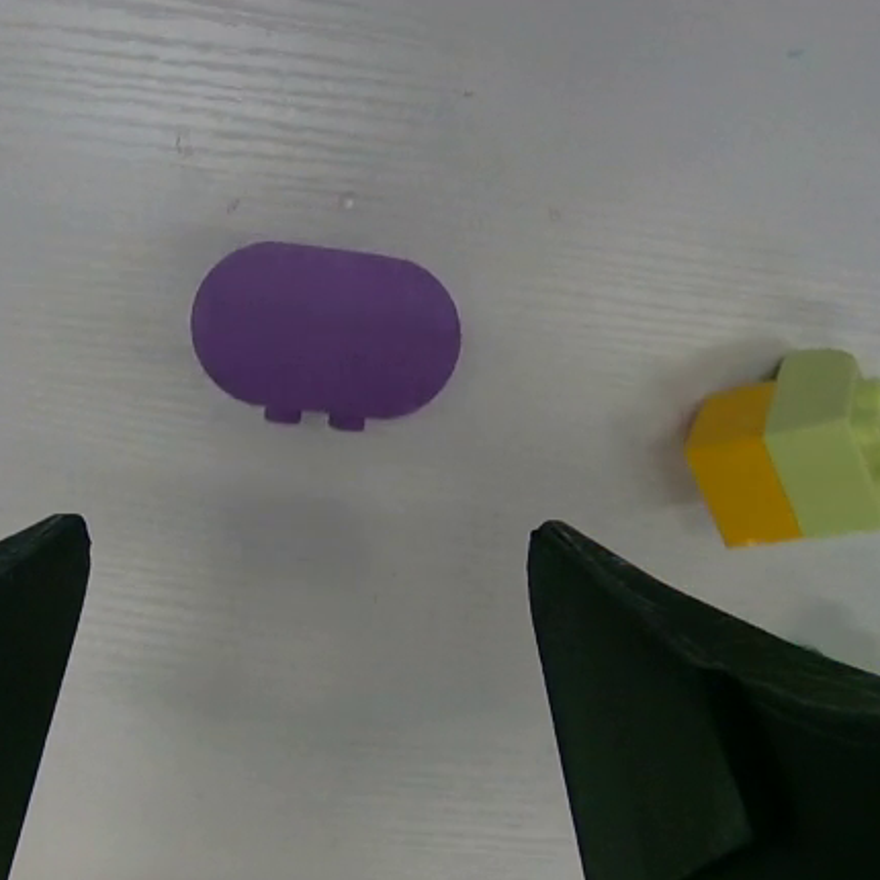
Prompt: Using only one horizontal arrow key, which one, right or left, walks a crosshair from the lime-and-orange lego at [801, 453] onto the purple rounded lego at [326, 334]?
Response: left

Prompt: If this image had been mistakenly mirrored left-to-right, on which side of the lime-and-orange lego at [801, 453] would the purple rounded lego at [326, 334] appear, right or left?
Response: right

